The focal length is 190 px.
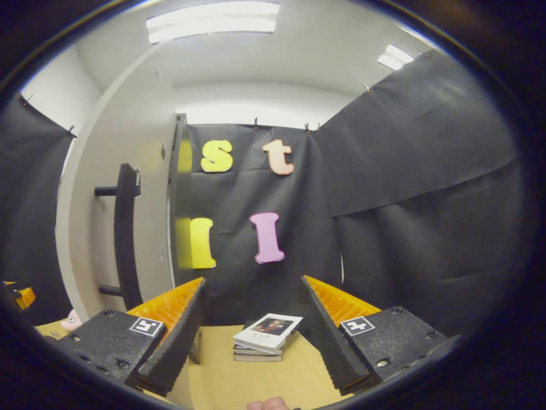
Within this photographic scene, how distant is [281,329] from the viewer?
497 millimetres

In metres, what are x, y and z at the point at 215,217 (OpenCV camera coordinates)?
(-0.293, 0.074, 0.891)

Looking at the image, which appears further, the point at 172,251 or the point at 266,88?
the point at 266,88

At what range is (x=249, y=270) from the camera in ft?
2.693

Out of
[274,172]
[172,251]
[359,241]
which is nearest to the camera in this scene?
[172,251]

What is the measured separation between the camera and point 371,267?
0.712m

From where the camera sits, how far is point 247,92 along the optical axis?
1247 millimetres

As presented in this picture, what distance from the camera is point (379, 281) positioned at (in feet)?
2.162

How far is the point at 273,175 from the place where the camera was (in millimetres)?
995

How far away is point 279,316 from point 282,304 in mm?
187

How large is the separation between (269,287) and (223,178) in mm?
692

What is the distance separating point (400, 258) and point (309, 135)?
0.961 meters

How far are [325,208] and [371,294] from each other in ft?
1.847

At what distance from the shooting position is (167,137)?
37.1 cm

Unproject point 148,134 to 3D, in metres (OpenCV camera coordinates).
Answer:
(-0.219, -0.150, 0.250)

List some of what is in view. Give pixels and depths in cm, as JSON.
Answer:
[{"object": "door", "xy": [147, 170], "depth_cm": 26.4}]

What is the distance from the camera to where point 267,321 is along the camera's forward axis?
0.581 meters

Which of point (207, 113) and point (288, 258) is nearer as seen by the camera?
point (288, 258)
